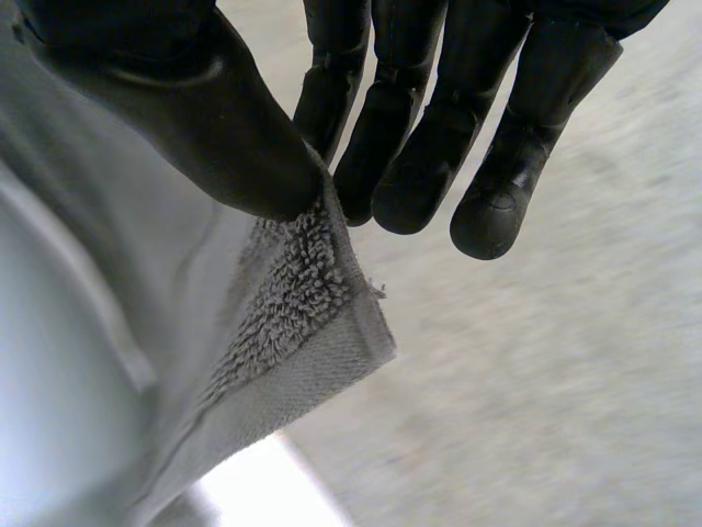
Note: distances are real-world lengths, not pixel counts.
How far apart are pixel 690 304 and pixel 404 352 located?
35.0 centimetres

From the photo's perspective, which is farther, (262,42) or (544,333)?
(262,42)

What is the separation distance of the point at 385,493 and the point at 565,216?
431 mm

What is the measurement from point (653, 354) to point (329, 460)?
432mm

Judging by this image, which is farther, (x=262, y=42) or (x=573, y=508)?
(x=262, y=42)

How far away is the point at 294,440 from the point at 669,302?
513 millimetres

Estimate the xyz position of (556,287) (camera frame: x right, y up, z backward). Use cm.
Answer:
(26.6, -3.5, -54.7)

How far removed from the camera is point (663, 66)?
54.8 centimetres

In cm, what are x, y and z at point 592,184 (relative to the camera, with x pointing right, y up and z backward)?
(31.5, 9.6, -55.0)

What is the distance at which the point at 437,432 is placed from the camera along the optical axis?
1.845ft

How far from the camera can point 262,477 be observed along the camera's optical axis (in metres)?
0.512

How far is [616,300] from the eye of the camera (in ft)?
1.745

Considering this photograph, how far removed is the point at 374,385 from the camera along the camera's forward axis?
1.916 ft

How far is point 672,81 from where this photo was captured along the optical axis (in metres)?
0.544

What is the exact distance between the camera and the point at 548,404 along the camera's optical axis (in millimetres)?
538

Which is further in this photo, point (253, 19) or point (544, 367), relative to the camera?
point (253, 19)

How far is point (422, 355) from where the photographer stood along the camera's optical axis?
22.60 inches

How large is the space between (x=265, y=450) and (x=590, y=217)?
0.512 meters

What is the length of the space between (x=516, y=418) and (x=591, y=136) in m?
0.376

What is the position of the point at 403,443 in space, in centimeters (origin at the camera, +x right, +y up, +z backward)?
(7.4, -24.2, -57.0)

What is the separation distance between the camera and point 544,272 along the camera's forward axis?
0.552 meters
